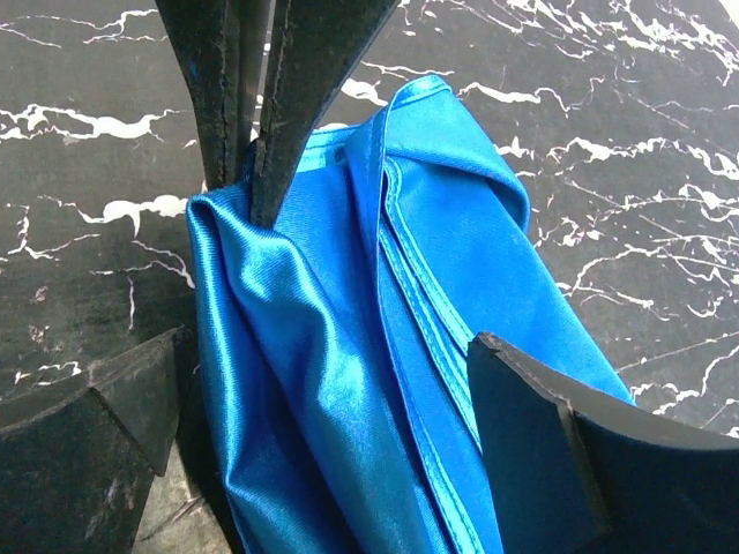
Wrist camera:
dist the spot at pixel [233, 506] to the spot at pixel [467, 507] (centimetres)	7.7
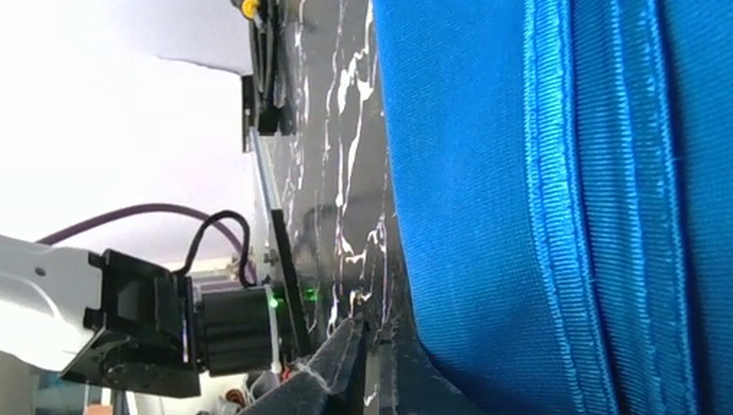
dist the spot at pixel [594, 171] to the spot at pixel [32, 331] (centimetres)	38.2
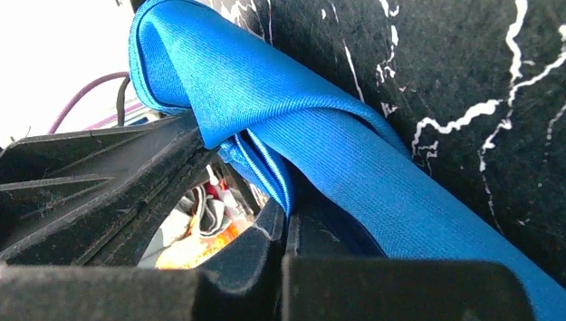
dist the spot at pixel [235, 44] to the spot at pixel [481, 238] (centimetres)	8.0
